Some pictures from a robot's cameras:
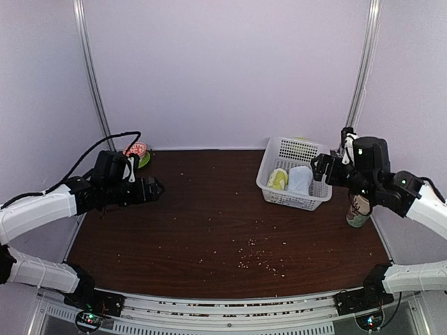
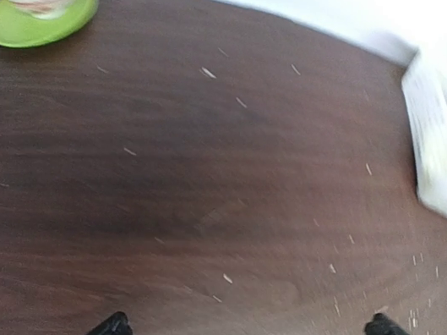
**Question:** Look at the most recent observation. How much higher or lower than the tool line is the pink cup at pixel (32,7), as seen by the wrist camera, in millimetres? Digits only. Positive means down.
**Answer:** -184

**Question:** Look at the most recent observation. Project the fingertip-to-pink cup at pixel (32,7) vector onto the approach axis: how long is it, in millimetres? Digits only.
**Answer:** 222

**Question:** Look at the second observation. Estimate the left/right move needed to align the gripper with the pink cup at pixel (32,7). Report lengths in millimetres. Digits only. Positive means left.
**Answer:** +253

